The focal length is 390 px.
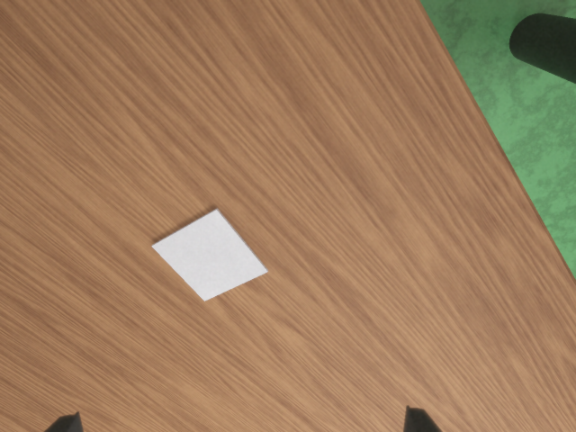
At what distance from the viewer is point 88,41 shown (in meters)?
0.204

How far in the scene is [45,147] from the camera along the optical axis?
0.239m

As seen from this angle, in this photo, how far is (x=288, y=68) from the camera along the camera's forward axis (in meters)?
0.203

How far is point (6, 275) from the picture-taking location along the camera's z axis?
0.299 metres

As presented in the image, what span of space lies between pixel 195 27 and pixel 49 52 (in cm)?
8.3

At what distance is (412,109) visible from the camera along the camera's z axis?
0.208m

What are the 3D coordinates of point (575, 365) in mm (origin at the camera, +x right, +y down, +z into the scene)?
(220, 115, 297)

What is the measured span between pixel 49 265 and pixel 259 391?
20.3 centimetres

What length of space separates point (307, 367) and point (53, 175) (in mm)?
238

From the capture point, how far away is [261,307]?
0.294m

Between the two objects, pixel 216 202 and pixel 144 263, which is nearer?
pixel 216 202

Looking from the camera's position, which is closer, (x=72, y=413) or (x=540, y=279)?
(x=540, y=279)

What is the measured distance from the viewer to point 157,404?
1.222ft

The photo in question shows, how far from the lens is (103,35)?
0.662 feet

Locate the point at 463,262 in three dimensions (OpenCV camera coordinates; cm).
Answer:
(11.6, 3.1, 25.6)

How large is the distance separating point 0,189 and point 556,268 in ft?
1.210

